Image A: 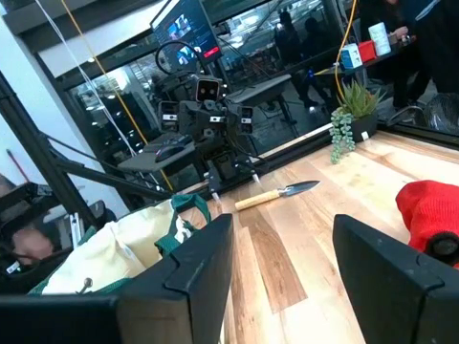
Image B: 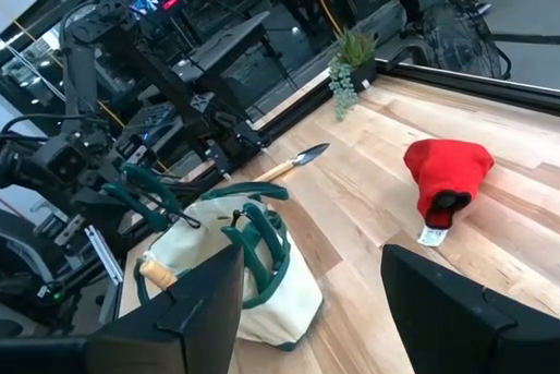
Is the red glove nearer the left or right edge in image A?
right
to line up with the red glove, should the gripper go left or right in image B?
right
